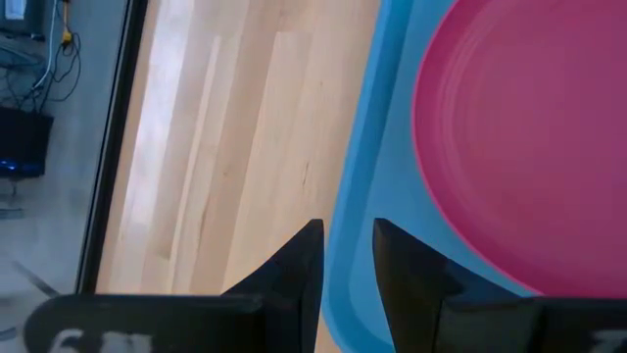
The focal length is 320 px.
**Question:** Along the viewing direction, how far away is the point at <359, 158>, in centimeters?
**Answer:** 27.1 cm

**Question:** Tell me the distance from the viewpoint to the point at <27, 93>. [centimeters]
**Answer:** 230.5 cm

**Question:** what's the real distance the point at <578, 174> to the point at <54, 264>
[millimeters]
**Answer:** 2734 mm

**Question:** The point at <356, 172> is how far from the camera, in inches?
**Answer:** 10.7 in

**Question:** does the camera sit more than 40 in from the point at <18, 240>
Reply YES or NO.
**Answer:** YES

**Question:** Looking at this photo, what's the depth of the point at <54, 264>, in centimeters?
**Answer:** 208.0 cm

